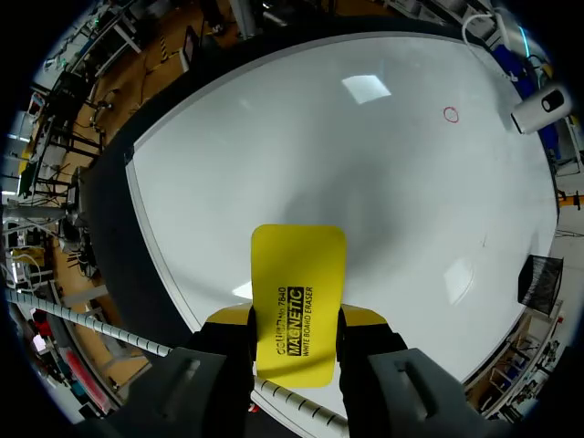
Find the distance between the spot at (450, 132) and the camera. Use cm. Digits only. 15.2
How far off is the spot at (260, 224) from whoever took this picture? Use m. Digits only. 0.159
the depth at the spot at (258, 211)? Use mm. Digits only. 159
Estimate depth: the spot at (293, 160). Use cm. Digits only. 15.8
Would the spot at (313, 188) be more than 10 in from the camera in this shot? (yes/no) No
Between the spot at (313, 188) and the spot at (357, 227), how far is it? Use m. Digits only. 0.049
